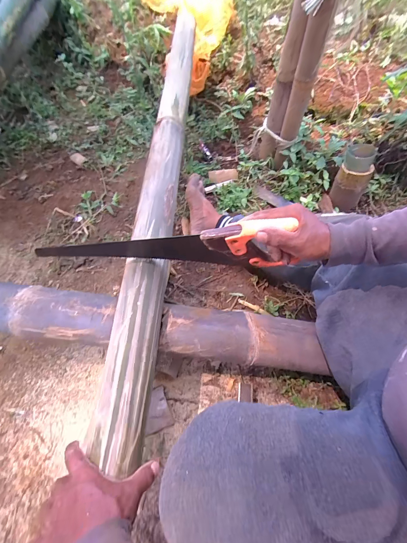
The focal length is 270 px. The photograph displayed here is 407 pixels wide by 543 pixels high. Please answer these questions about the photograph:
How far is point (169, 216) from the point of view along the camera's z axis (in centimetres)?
55.1

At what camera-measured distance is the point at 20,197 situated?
3.101 feet

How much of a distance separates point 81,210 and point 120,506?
81.1 centimetres

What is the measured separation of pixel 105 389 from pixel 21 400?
337 mm

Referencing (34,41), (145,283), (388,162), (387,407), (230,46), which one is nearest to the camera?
(387,407)

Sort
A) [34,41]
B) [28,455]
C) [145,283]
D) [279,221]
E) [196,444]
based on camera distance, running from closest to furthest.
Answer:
[196,444] → [279,221] → [145,283] → [28,455] → [34,41]

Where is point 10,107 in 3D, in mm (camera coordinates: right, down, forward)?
(-855, -726, 1202)

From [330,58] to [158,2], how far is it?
763mm

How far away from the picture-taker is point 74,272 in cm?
76.4

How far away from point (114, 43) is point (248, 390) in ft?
5.067

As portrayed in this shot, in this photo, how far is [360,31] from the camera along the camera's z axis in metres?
1.045

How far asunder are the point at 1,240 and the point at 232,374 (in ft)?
2.657

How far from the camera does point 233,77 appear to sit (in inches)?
41.44

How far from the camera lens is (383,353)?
1.312ft

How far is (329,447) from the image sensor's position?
219mm

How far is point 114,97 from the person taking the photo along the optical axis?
1163 millimetres

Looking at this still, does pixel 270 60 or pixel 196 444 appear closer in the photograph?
pixel 196 444

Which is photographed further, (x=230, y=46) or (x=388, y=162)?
(x=230, y=46)

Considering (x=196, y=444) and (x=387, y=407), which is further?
(x=387, y=407)

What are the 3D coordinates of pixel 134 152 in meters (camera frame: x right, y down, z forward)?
(-0.265, -0.458, 1.041)

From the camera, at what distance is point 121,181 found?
97.9cm

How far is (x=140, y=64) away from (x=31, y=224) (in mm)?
785

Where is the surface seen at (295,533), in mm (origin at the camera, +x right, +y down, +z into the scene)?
(56, 159, 164)
